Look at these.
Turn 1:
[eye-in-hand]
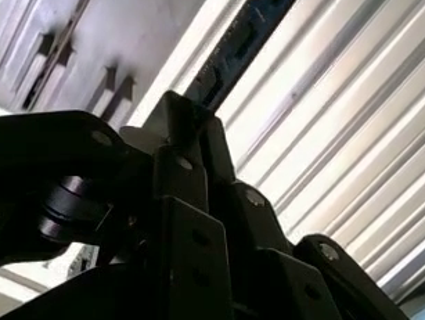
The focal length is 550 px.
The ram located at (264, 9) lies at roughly 0.145 m from the camera.
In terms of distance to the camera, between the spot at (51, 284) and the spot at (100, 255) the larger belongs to the spot at (51, 284).
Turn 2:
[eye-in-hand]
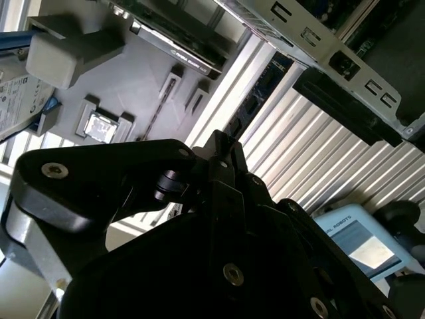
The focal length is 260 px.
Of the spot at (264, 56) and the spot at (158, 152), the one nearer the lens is the spot at (158, 152).
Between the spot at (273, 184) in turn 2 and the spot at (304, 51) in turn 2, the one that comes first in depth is the spot at (304, 51) in turn 2.
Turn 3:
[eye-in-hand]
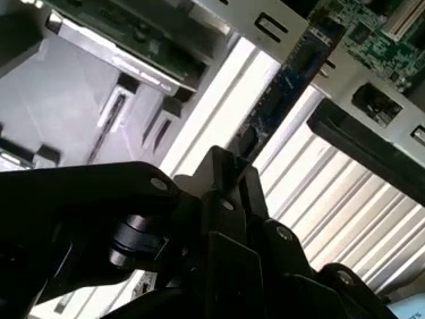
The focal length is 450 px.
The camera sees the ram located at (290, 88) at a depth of 0.146 m.
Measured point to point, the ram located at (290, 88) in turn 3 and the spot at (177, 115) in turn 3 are 0.184 m apart.
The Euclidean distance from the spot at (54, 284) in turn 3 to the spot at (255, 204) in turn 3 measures 0.065 m.
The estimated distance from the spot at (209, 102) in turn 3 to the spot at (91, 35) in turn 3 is 0.119 m.
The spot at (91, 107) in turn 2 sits 0.322 m from the camera.
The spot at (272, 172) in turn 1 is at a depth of 0.327 m.
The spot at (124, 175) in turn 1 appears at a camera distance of 0.111 m.
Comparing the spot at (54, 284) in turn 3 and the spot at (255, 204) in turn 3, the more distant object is the spot at (255, 204) in turn 3.
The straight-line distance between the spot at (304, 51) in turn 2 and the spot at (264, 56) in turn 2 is 0.170 m.
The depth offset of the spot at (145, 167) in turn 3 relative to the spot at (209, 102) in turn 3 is -0.227 m.
